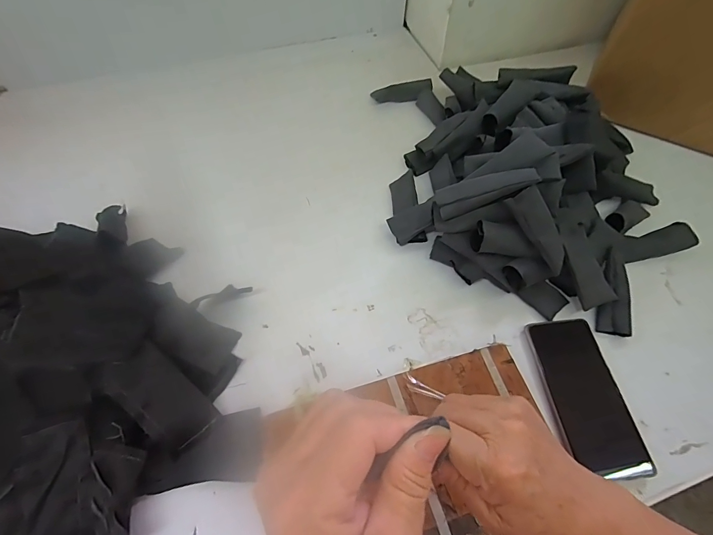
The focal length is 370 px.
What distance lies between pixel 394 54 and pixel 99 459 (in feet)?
2.503

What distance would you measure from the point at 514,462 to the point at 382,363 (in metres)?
0.228

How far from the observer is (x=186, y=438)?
0.358 m

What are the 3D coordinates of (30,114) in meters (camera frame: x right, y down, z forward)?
(-0.614, -0.288, 0.702)

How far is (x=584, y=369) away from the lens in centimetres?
40.9

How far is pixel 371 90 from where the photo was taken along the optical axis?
676 millimetres

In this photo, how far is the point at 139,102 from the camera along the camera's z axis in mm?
804

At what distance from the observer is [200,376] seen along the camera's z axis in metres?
0.389

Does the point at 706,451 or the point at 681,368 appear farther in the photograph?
the point at 681,368

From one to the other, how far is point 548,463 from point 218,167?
0.585m

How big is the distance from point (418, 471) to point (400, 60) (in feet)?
2.420

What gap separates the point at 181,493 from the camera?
1.158 feet

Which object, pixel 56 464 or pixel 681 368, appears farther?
pixel 681 368

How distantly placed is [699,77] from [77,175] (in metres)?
1.006

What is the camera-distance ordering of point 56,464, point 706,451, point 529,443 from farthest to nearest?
point 706,451
point 56,464
point 529,443

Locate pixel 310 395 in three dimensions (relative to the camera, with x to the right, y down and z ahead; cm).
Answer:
(-4.9, 13.7, 39.7)

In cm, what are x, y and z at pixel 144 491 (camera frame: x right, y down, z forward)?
(-19.6, 20.6, 34.4)

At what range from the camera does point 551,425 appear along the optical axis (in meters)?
0.380

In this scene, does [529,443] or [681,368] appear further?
[681,368]

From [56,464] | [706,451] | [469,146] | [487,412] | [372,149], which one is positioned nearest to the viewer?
[487,412]

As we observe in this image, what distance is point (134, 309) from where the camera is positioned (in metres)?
0.391

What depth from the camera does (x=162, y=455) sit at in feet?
1.123

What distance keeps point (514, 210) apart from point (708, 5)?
47.5 centimetres
